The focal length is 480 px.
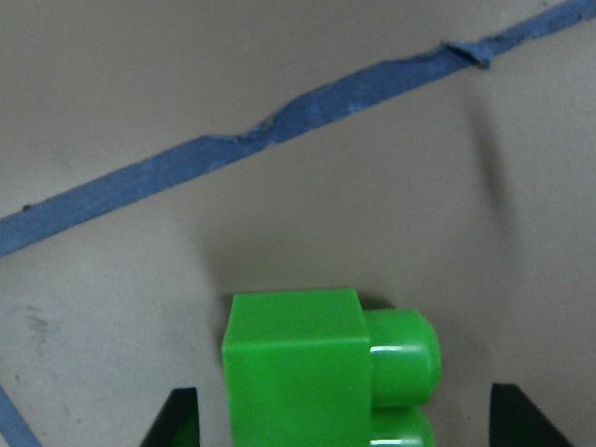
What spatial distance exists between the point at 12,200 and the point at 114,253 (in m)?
0.03

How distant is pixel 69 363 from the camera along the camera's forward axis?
0.16 m

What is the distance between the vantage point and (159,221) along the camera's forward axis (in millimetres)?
144

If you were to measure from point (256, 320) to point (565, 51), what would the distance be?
0.373 feet

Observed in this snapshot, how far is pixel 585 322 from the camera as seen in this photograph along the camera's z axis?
0.507 ft

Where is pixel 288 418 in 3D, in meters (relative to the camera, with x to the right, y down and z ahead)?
(-0.003, 0.051, 0.126)

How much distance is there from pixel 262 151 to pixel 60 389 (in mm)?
104

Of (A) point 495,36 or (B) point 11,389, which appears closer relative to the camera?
(A) point 495,36

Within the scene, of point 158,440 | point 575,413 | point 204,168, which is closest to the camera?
point 158,440

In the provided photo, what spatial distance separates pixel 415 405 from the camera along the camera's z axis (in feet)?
0.46

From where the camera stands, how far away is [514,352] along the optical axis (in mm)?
157

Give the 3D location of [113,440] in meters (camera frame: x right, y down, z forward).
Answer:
(-0.063, 0.074, 0.166)

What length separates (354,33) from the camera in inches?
5.12

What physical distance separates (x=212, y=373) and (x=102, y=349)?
3.6 cm

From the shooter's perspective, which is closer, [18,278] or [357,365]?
[357,365]

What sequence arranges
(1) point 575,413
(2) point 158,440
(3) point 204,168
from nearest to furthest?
(2) point 158,440 < (3) point 204,168 < (1) point 575,413

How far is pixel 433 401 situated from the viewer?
163 mm

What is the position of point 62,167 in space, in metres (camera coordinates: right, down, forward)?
(-0.068, -0.016, 0.139)

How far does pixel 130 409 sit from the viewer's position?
162mm

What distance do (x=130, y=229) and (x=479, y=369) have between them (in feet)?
0.40

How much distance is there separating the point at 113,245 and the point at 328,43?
8.6 centimetres

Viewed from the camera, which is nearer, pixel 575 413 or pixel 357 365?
pixel 357 365

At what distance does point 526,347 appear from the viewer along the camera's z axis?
0.16m
